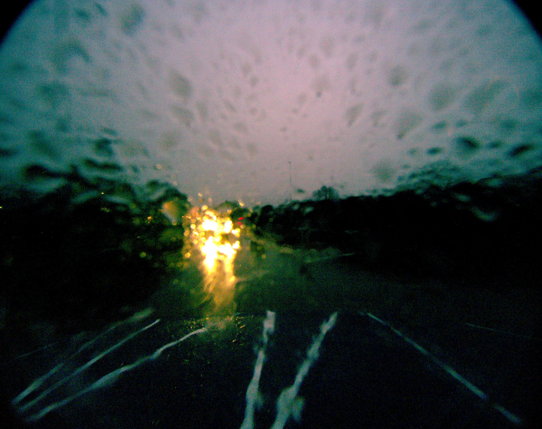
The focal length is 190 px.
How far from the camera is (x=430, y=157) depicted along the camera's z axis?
34.5 meters

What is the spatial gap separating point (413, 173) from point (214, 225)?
3951 cm

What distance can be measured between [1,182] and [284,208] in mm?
25453

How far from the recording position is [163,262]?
5.84 meters

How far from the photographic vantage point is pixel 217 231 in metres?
13.6

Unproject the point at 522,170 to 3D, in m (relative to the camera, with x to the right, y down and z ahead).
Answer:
(30.45, -5.59, 23.12)

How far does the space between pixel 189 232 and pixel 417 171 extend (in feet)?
133

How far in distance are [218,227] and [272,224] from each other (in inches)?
596

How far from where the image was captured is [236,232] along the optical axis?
60.8 ft

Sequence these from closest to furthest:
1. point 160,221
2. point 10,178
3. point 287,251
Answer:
point 287,251
point 10,178
point 160,221

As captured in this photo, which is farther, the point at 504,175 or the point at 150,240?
the point at 504,175

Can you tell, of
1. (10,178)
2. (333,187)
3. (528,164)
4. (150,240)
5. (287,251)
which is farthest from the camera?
(333,187)

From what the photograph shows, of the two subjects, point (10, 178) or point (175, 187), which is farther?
point (175, 187)

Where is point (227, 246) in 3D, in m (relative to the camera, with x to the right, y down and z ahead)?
(-3.23, 2.13, 13.83)

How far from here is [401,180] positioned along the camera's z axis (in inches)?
1432

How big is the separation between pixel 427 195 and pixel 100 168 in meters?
17.1

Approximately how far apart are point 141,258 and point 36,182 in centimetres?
1720

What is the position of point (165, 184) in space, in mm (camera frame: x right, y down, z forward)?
(-17234, -5115, 30644)

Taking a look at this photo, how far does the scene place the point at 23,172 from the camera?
13939mm

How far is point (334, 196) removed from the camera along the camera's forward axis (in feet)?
243

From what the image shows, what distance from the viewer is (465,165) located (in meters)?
31.3

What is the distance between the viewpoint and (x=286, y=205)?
28426 millimetres

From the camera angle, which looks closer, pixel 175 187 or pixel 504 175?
pixel 175 187
